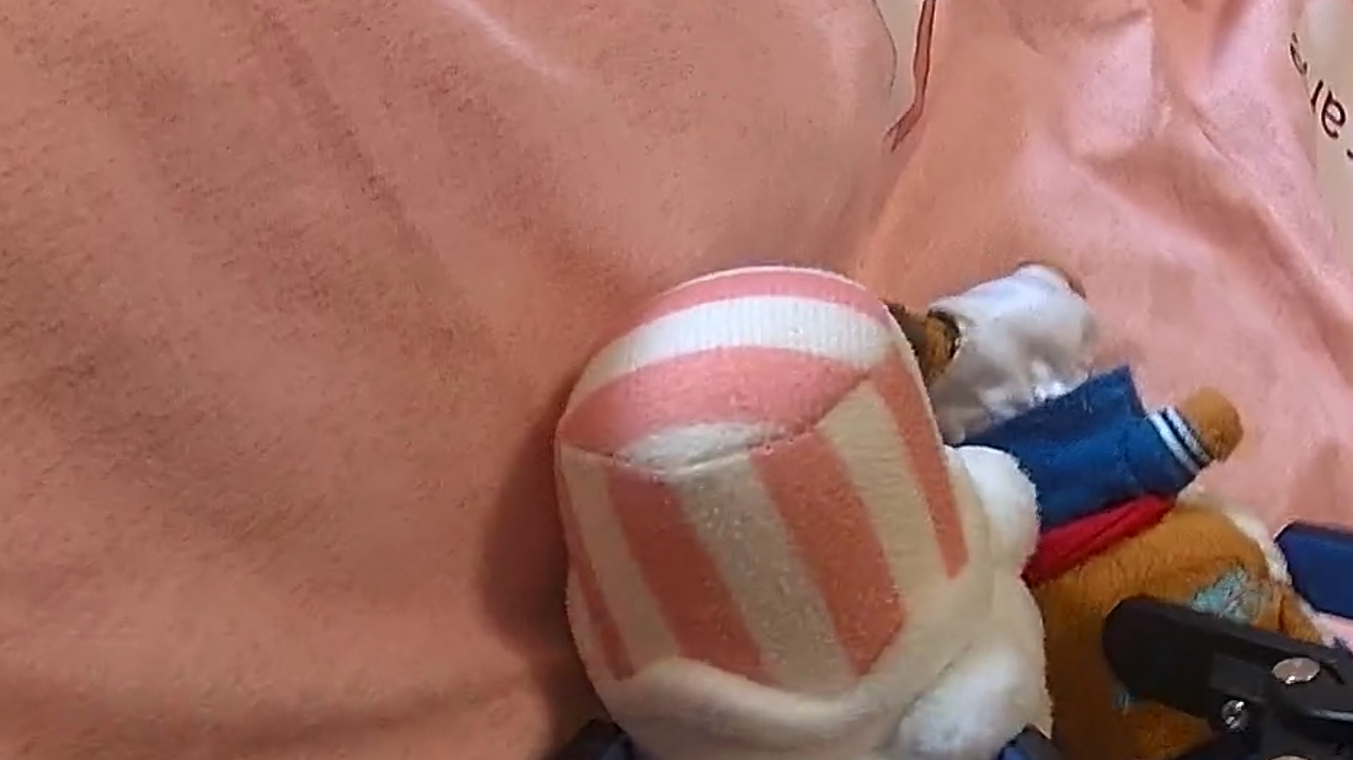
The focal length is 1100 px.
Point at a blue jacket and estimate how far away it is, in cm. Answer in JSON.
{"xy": [1095, 448], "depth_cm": 19.6}
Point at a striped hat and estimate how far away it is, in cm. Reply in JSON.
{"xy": [754, 480], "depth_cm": 12.7}
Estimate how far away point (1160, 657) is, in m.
0.183
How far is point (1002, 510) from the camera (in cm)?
15.5
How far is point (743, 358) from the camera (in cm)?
13.2
